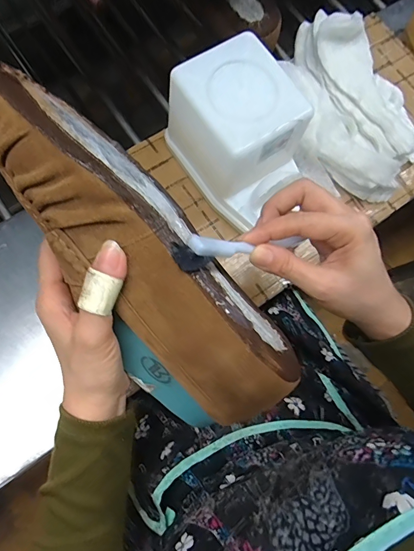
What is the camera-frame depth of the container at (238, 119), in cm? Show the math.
Edges: (187, 60), (283, 187)
True span across the view ≈ 16.3 cm
Span in the image = sqrt((283 - 187)^2 + (187 - 60)^2) = 159 px
Focal length ≈ 380 px
Depth = focal length * true span / span in the image = 380 * 16.3 / 159 = 39.0 cm
